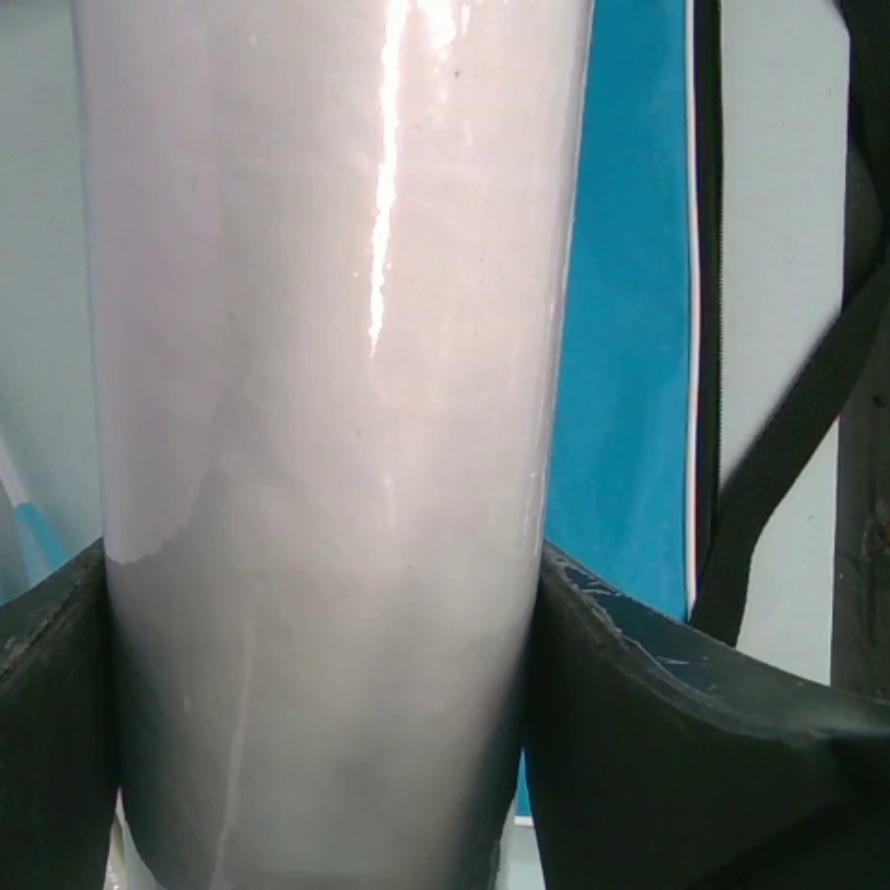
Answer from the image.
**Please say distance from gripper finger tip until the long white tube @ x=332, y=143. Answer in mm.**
85 millimeters

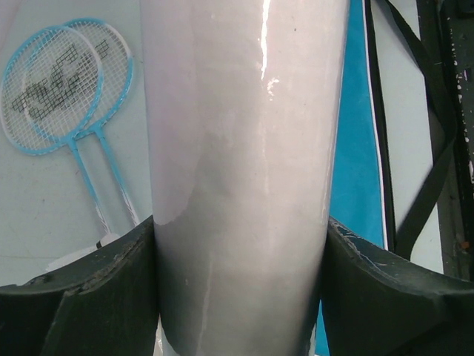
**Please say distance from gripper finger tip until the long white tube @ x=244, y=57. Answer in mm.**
86 millimeters

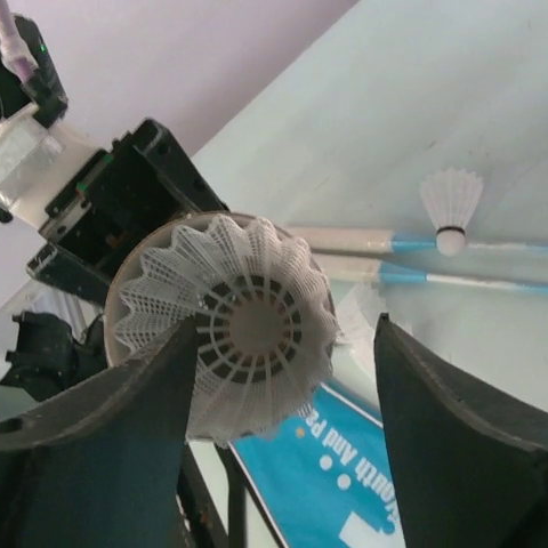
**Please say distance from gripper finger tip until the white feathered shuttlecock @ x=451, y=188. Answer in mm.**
370 millimeters

